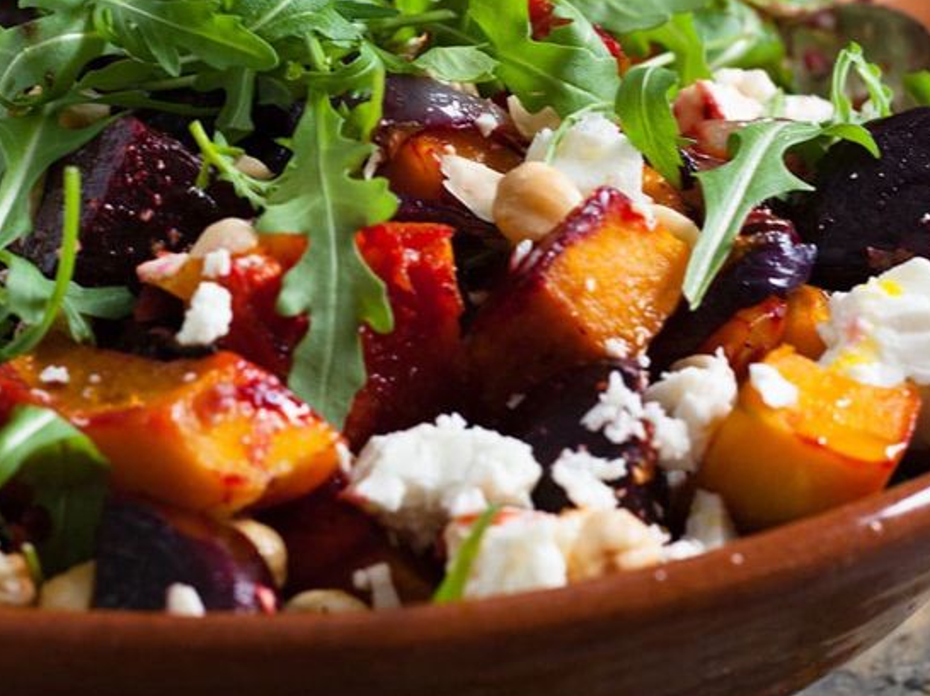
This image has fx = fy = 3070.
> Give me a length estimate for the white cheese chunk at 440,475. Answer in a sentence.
The longest side of the white cheese chunk at 440,475 is approximately 2.4cm.
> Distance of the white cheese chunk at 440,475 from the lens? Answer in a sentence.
The white cheese chunk at 440,475 appears at a camera distance of 39.3cm.
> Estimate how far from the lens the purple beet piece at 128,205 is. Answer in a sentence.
In camera coordinates, the purple beet piece at 128,205 has a depth of 42.2cm.
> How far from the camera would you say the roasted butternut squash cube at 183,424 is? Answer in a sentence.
The roasted butternut squash cube at 183,424 sits 38.9cm from the camera.
